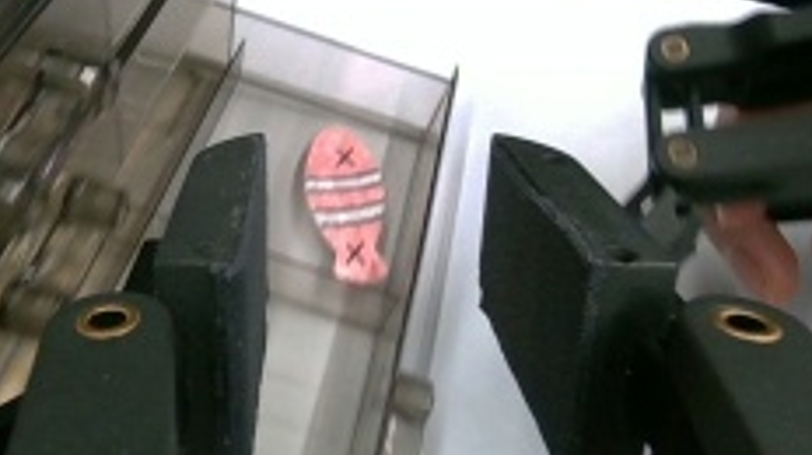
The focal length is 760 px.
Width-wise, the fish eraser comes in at 2.3 centimetres.
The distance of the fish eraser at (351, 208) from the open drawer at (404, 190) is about 2.0 centimetres.
